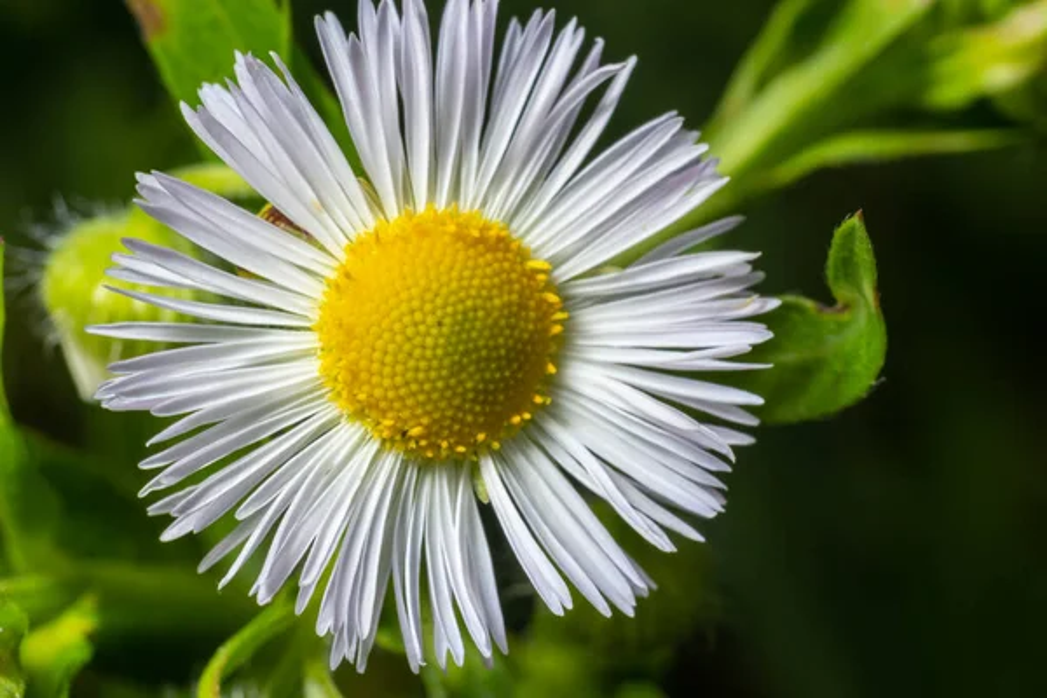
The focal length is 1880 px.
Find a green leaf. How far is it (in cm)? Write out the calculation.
Position in the image: (883, 150)
Endpoints: (761, 178), (1019, 133)
Size in pixels = √((1019 − 761)² + (178 − 133)²) = 262 px
Real size ≈ 1.0 cm
Distance = focal length × real size / size in pixels = 1880 × 1.0 / 262 = 7.2 cm
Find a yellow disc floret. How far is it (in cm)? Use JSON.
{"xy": [440, 332], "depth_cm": 5.9}
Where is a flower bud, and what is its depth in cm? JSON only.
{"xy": [93, 295], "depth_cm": 6.3}
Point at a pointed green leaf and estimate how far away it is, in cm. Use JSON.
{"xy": [826, 339], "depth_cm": 6.0}
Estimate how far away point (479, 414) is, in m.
0.060
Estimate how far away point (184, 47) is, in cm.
6.2
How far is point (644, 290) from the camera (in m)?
0.060
